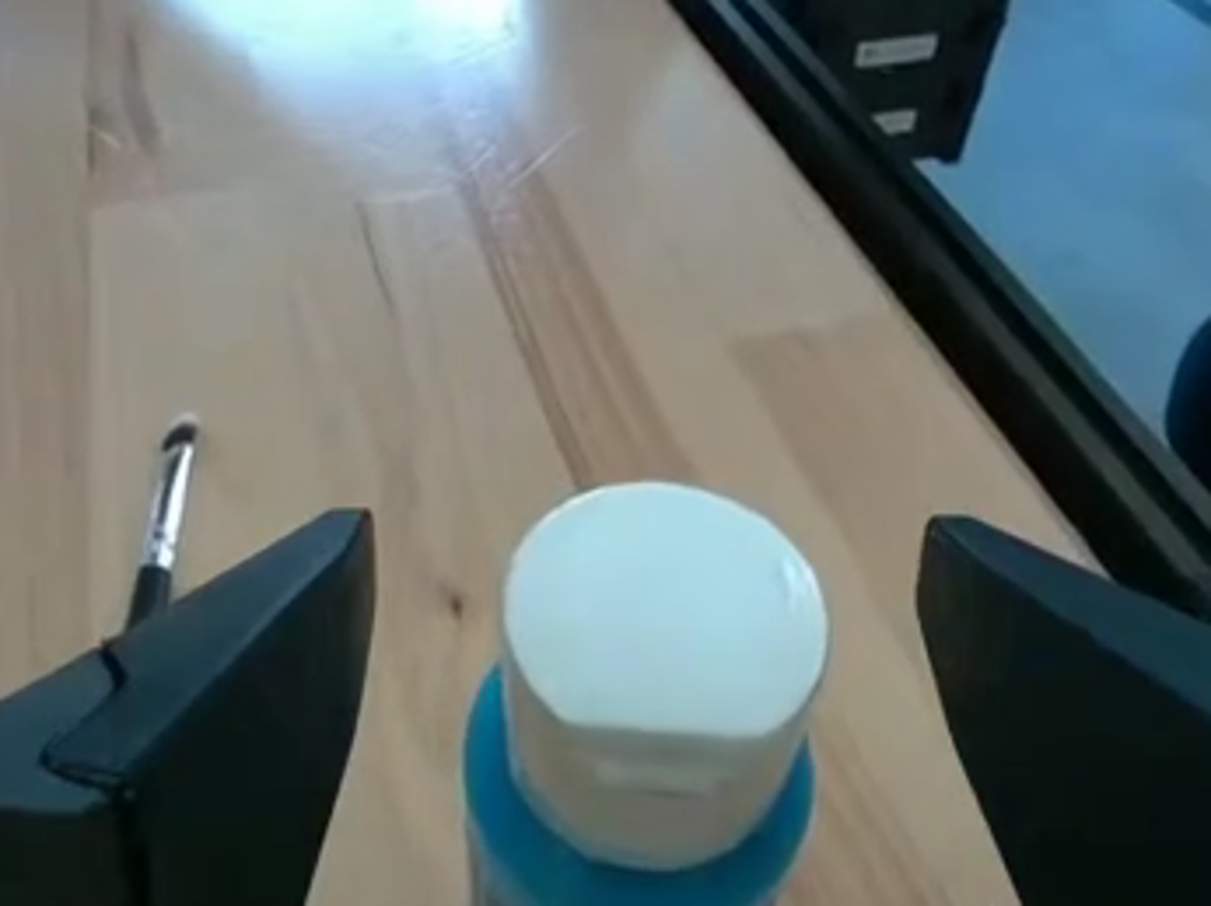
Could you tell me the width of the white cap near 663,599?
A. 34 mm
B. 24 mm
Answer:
B
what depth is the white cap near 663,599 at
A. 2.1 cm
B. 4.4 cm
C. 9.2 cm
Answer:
C
